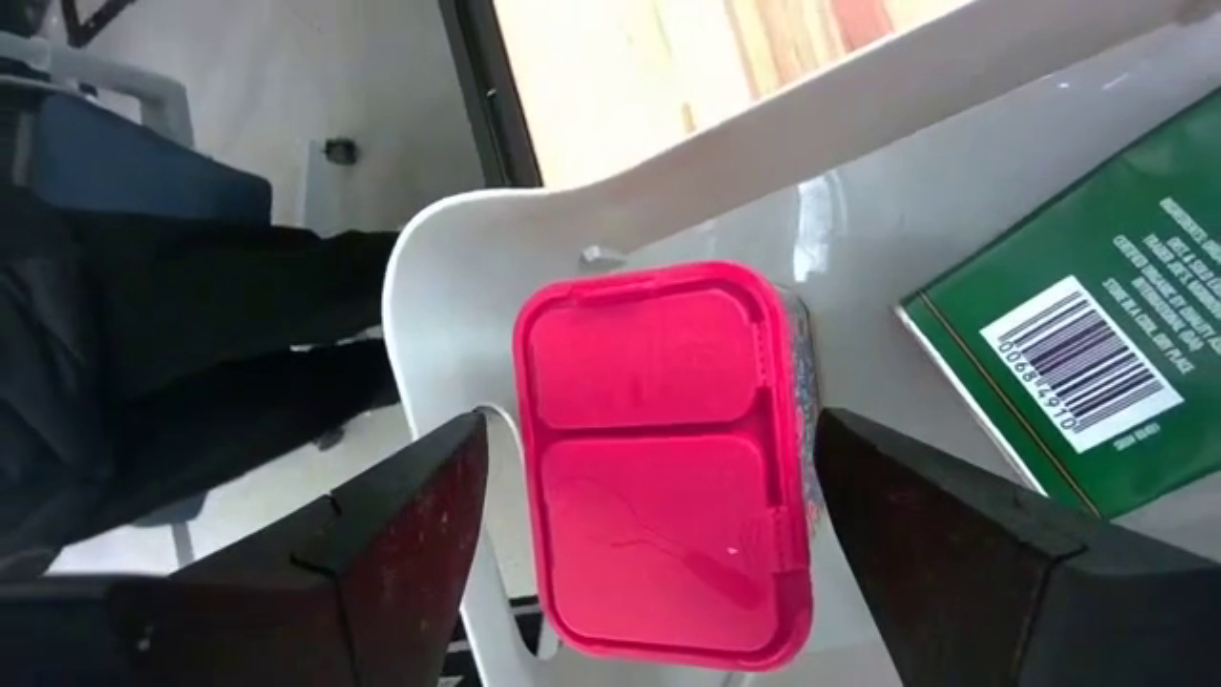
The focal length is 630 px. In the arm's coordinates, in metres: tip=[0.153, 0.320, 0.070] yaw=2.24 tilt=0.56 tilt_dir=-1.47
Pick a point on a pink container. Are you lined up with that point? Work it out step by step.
Pink container: at (659, 458)
Where the gripper would land: (664, 449)
Error right in the image ≈ 0.001 m
Error up in the image ≈ 0.000 m
Image right, in the arm's axes = (cos(yaw), sin(yaw)) = (cos(2.24), sin(2.24)) = (-0.620, 0.784)
Image up, in the arm's axes = (-sin(yaw), cos(yaw)) = (-0.784, -0.620)
Move = error right × image right + error up × image up = 0.001 × (-0.620, 0.784) + 0.000 × (-0.784, -0.620) = (-0.001, 0.001) m
Target = tip + move = (0.153, 0.320) + (-0.001, 0.001) = (0.152, 0.321) m
Length of the move = √((-0.001)² + 0.001²) = 0.001 m
Lined up (within 0.02 m)? 0.001 < 0.02, so yes
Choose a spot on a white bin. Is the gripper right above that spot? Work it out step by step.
White bin: at (630, 174)
Where the gripper would land: (664, 449)
Error right in the image ≈ -0.018 m
Error up in the image ≈ 0.053 m
Image right, in the arm's axes = (cos(yaw), sin(yaw)) = (cos(2.24), sin(2.24)) = (-0.620, 0.784)
Image up, in the arm's axes = (-sin(yaw), cos(yaw)) = (-0.784, -0.620)
Move = error right × image right + error up × image up = -0.018 × (-0.620, 0.784) + 0.053 × (-0.784, -0.620) = (-0.030, -0.047) m
Target = tip + move = (0.153, 0.320) + (-0.030, -0.047) = (0.123, 0.273) m
Length of the move = √((-0.030)² + (-0.047)²) = 0.056 m
Lined up (within 0.02 m)? 0.056 ≥ 0.02, so no
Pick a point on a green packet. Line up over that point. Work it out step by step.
Green packet: at (1088, 308)
Where the gripper would land: (664, 449)
Error right in the image ≈ 0.067 m
Error up in the image ≈ 0.025 m
Image right, in the arm's axes = (cos(yaw), sin(yaw)) = (cos(2.24), sin(2.24)) = (-0.620, 0.784)
Image up, in the arm's axes = (-sin(yaw), cos(yaw)) = (-0.784, -0.620)
Move = error right × image right + error up × image up = 0.067 × (-0.620, 0.784) + 0.025 × (-0.784, -0.620) = (-0.061, 0.037) m
Target = tip + move = (0.153, 0.320) + (-0.061, 0.037) = (0.092, 0.357) m
Length of the move = √((-0.061)² + 0.037²) = 0.071 m
Lined up before the move (within 0.02 m)? 0.071 ≥ 0.02, so no
